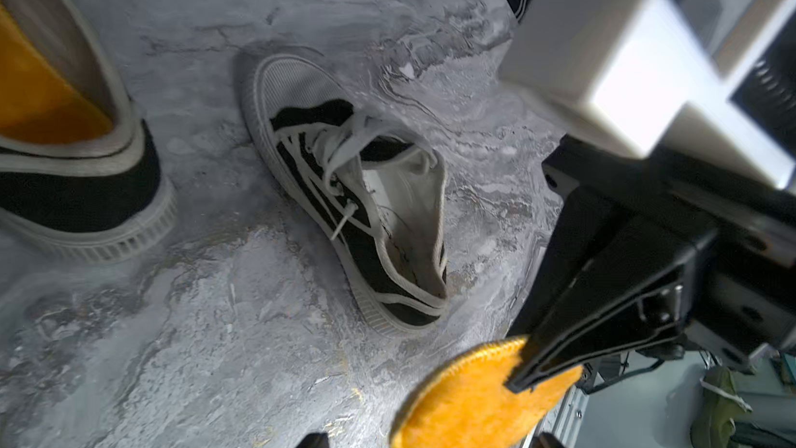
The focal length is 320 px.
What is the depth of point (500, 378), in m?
0.134
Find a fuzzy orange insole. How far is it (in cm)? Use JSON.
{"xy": [49, 116], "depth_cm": 18.0}
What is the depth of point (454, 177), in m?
0.394
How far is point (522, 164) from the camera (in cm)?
47.9
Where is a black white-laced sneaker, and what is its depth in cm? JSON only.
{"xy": [326, 134], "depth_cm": 22.9}
